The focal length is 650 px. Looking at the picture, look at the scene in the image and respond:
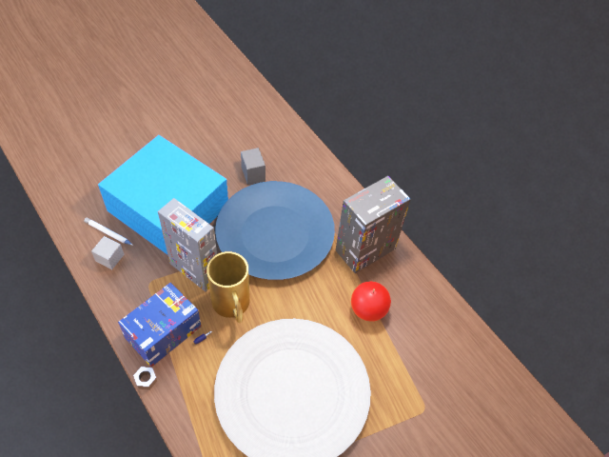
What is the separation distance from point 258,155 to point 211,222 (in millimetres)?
165

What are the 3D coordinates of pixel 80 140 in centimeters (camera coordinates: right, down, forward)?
(-47.6, -18.7, 138.6)

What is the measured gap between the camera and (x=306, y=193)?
4.289 feet

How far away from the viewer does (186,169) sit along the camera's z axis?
1.244 m

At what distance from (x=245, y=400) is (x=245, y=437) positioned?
6.3 centimetres

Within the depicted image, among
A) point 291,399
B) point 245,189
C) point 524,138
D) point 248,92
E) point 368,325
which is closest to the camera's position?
point 291,399

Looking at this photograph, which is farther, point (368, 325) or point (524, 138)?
point (524, 138)

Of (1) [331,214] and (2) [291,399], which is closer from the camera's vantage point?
(2) [291,399]

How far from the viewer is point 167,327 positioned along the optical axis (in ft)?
3.546

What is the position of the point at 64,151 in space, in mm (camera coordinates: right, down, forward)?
(-504, -161, 1366)

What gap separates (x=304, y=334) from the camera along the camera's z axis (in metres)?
1.144

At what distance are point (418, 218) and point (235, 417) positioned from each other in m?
1.219

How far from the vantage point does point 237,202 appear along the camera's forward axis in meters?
1.291

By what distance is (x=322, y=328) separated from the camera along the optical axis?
1149mm

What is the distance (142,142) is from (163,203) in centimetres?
25.3

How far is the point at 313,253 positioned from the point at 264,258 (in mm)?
94

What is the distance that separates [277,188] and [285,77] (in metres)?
1.250

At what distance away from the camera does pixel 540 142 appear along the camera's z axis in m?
2.337

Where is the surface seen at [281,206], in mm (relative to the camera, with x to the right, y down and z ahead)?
(-47, -45, 1307)

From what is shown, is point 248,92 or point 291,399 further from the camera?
point 248,92

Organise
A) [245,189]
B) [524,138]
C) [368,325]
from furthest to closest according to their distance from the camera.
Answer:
[524,138], [245,189], [368,325]

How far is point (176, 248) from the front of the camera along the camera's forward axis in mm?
1142

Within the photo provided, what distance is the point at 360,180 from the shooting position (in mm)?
2201
